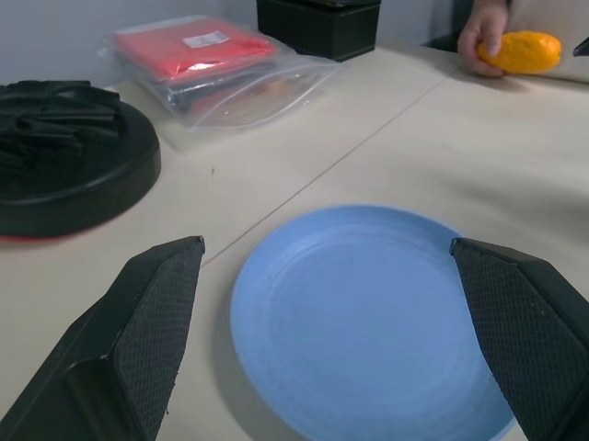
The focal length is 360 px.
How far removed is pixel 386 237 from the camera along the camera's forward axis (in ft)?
0.970

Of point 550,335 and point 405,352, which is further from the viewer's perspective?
point 405,352

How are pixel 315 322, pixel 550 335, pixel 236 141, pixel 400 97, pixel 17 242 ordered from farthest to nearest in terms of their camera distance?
1. pixel 400 97
2. pixel 236 141
3. pixel 17 242
4. pixel 315 322
5. pixel 550 335

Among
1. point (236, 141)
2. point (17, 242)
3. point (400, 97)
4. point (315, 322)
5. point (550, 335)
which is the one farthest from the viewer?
point (400, 97)

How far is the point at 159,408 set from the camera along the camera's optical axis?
2.77 inches

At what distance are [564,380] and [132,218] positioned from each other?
1.092 ft

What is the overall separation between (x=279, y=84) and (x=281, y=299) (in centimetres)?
33.1

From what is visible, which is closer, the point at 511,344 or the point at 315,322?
the point at 511,344

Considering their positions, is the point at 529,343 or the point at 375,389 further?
the point at 375,389

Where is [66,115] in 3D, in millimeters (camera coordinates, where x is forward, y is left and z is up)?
(323, 204, 97)

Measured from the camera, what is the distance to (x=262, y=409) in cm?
20.1

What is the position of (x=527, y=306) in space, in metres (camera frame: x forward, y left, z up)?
(0.069, -0.045, -0.016)

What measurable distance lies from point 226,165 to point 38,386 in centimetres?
34.4

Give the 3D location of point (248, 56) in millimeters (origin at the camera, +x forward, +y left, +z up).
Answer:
(472, 60, 217)

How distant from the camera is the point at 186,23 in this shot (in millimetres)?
557

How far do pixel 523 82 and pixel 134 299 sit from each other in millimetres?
677

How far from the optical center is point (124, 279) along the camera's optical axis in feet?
0.234

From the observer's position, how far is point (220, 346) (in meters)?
0.229

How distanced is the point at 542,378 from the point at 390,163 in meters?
0.343

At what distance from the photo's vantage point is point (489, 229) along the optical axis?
1.012 ft

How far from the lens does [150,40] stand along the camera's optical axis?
0.494 metres

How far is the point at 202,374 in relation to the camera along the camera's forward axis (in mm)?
215

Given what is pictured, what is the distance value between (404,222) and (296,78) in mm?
300
